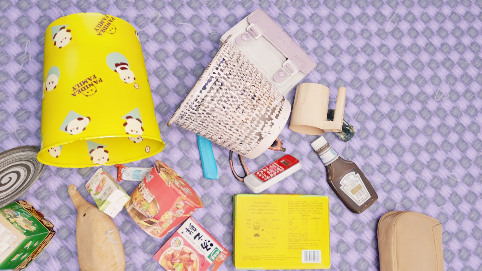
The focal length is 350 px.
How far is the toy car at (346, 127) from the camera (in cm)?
83.9
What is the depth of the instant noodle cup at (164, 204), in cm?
71.9
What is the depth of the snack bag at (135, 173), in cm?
76.6
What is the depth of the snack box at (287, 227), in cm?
76.5
